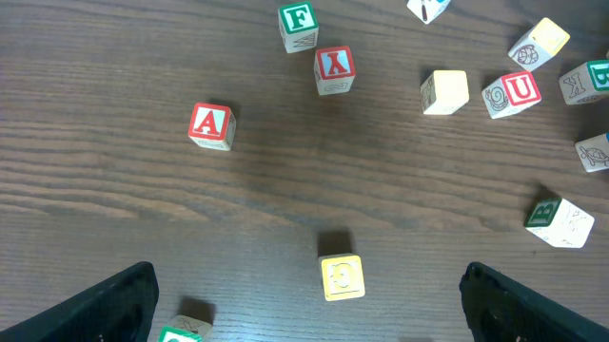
Horizontally, relative to the yellow block seen at <548, 34>, is the yellow-faced cube seen at <339, 266> left or right in the picture? Left.
With respect to the yellow-faced cube seen at <339, 266>, does the yellow block seen at <548, 34> appear down or up in the frame? Up.
